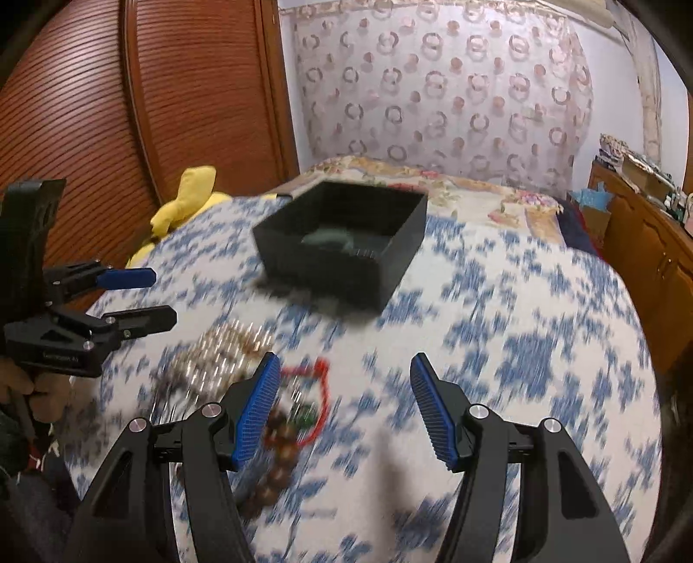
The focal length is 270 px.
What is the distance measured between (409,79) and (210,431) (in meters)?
2.16

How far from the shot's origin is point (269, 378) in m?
0.10

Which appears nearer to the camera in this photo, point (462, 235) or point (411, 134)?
point (462, 235)

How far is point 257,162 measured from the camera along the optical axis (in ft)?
3.72

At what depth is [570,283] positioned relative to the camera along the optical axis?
214 mm

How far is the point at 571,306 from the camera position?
191 mm

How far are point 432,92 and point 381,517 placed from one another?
2142mm

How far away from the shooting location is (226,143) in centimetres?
92.3

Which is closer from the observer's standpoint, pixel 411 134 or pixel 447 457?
pixel 447 457

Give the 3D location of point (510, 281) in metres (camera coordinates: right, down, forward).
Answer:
(0.162, -0.011, 0.227)

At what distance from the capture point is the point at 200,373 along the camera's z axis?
16.1 centimetres

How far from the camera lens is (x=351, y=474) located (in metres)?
0.13

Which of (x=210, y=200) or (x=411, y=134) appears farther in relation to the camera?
(x=411, y=134)

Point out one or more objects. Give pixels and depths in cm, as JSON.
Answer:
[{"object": "jewelry", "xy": [234, 355], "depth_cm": 18.3}]

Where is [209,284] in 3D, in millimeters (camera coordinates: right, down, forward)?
(-149, -9, 269)

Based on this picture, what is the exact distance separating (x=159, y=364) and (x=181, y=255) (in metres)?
0.19

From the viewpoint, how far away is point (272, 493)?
0.11 metres

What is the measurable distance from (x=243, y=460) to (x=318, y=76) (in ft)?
7.86
